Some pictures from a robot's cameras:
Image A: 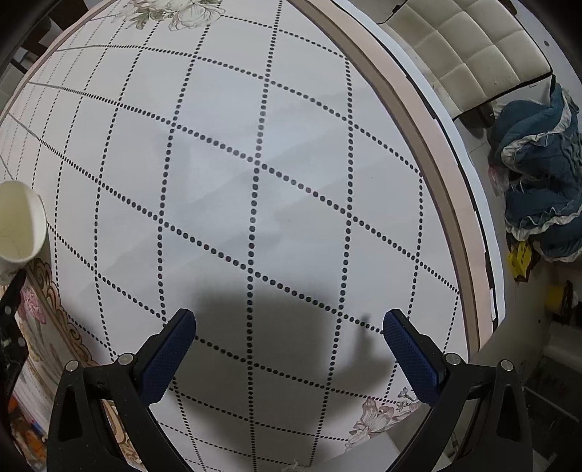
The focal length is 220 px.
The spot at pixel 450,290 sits 15 cm from the camera.
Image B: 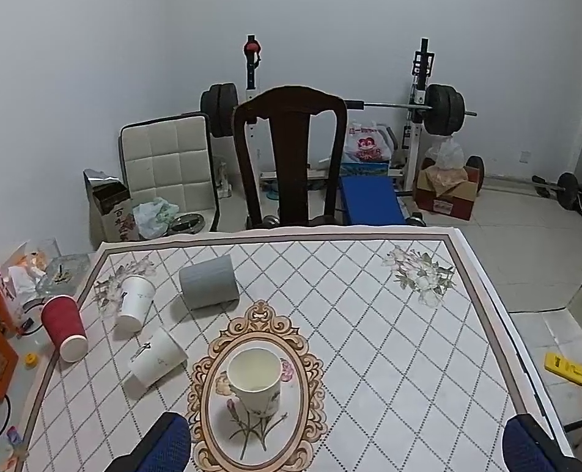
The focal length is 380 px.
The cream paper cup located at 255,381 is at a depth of 46 cm.
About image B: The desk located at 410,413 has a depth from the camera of 48 cm.
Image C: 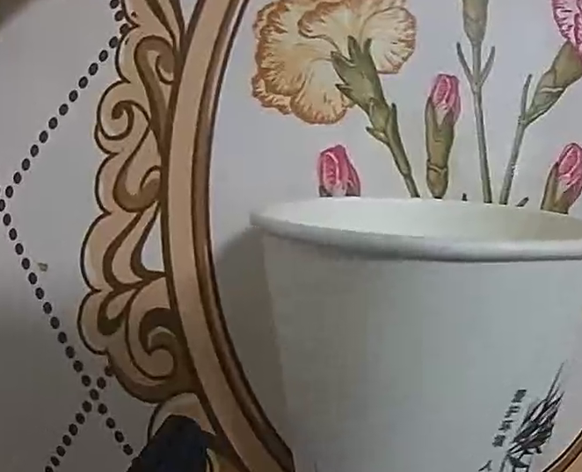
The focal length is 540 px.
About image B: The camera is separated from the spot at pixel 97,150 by 132 cm.
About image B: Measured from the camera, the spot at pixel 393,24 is 199 cm away.
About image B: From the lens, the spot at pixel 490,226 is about 217 cm away.
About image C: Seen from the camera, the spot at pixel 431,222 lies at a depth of 14 cm.
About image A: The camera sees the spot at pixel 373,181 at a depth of 13 cm.
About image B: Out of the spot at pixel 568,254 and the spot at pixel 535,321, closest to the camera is the spot at pixel 535,321.
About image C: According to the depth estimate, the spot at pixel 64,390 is 15 cm from the camera.
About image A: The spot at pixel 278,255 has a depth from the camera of 13 cm.
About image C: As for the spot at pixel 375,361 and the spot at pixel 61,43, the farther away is the spot at pixel 61,43.
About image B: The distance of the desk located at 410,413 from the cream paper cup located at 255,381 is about 23 cm.
